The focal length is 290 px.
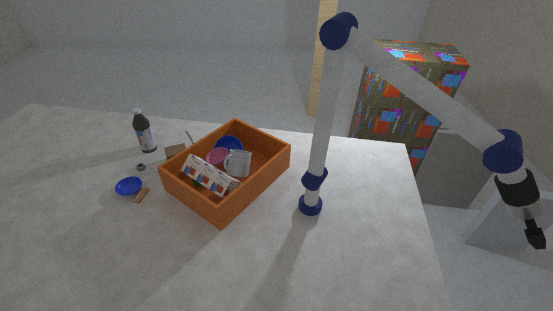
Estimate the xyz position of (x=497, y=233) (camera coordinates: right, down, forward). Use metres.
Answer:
(1.393, 0.493, 1.847)

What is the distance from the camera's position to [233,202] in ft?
3.175

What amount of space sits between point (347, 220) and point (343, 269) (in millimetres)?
188

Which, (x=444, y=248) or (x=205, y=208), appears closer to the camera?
(x=205, y=208)

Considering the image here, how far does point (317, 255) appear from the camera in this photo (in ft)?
3.025

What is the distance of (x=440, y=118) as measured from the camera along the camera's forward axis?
0.613m

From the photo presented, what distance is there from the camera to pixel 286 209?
105.7 centimetres

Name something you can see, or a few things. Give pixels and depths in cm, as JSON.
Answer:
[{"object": "bottle", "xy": [143, 132], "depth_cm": 119.7}, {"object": "bowl", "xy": [216, 155], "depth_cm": 113.1}, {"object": "box", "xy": [210, 176], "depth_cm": 99.8}, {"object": "mug", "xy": [237, 163], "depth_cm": 103.8}]

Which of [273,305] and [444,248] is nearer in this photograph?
[273,305]

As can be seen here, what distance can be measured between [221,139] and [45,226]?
0.661 metres

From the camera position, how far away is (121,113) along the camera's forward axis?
58.70 inches

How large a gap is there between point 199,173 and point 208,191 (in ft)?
0.386

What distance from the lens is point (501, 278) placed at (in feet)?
5.840

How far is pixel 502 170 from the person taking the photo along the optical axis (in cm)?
58.7

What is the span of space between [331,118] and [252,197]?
0.447 meters

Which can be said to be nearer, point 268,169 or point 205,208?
point 205,208

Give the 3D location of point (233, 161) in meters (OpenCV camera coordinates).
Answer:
(-0.153, 0.023, 1.041)

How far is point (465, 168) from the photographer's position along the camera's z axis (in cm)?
193.8
